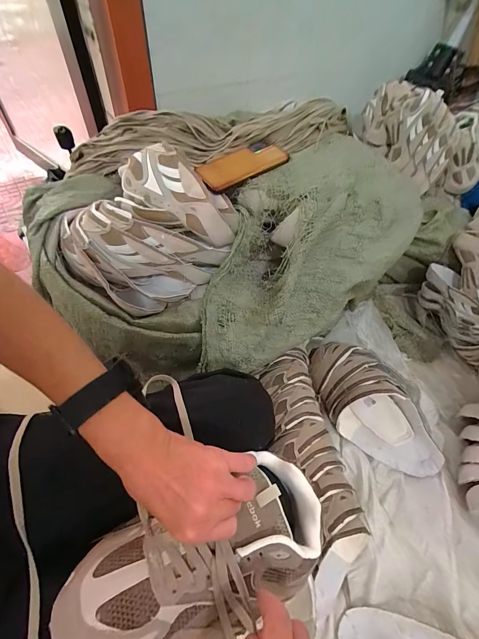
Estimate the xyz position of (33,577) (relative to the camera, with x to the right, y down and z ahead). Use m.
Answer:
(-0.186, 0.233, 0.266)

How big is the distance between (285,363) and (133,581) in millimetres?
461

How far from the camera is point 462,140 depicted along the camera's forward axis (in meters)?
0.934

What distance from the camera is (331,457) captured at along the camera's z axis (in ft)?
1.834

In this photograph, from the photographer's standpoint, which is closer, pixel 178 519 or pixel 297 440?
pixel 178 519

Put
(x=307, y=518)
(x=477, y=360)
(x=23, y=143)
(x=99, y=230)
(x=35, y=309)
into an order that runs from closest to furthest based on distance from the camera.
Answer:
(x=35, y=309) → (x=307, y=518) → (x=99, y=230) → (x=477, y=360) → (x=23, y=143)

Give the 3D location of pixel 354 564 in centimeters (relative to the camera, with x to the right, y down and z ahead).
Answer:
(21.7, 46.2, 55.7)

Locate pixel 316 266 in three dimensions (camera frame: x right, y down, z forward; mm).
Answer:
(140, -96, 539)

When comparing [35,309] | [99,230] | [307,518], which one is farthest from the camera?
[99,230]

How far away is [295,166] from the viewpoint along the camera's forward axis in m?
0.528

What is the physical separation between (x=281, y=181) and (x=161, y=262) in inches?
9.93

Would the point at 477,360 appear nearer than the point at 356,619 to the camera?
No

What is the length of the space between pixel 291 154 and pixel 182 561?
60.3 centimetres

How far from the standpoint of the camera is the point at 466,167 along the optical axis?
3.184 ft

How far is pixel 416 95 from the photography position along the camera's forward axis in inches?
34.92

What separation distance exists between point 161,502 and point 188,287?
392mm

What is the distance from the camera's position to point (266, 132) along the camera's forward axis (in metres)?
0.556

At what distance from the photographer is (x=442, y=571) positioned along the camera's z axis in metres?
0.547

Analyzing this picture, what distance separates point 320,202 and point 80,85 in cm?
89.6

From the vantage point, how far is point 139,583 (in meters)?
0.249

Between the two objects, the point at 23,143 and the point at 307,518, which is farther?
the point at 23,143

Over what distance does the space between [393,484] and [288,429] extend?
292mm

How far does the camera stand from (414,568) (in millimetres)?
556
